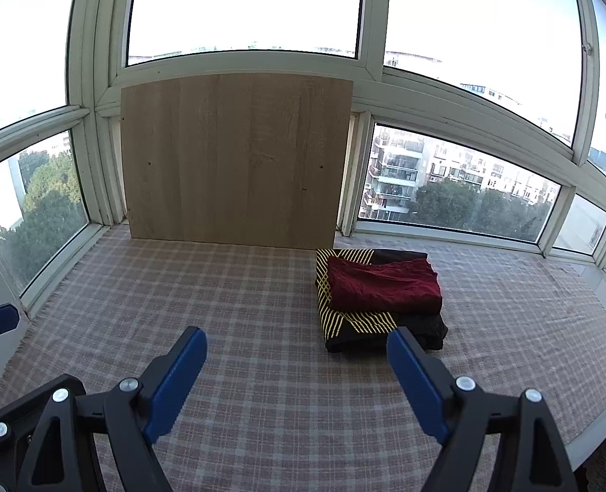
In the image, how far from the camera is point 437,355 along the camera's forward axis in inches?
16.60

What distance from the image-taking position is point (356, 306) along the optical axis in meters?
0.419

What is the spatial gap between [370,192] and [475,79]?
479 mm

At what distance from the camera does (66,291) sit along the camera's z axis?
0.444 meters

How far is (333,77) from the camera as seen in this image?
0.488 meters

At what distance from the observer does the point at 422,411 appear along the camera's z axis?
0.074m

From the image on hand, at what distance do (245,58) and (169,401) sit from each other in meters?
0.632

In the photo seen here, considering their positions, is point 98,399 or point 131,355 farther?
point 131,355

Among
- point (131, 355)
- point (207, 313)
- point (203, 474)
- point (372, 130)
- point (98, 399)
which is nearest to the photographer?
point (98, 399)

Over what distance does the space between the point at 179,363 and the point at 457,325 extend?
562 millimetres

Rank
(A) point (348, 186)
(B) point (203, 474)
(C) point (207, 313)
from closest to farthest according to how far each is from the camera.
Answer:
(B) point (203, 474) < (C) point (207, 313) < (A) point (348, 186)

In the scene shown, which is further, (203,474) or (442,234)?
(442,234)

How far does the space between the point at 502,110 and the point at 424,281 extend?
59.5 cm

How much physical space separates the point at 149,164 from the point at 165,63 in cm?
26.0

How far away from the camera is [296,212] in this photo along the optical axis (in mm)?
622

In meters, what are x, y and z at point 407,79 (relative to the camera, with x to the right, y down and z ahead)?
(0.256, -0.406, 0.528)

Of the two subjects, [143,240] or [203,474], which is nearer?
[203,474]

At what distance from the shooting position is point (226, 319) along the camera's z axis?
46.2cm

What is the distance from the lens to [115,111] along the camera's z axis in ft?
1.690

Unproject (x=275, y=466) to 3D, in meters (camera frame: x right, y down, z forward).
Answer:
(-0.033, 0.281, 0.258)

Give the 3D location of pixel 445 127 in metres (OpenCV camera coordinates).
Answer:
(0.355, -0.296, 0.554)

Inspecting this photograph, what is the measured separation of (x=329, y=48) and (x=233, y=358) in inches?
26.24

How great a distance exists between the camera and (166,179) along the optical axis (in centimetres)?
57.6
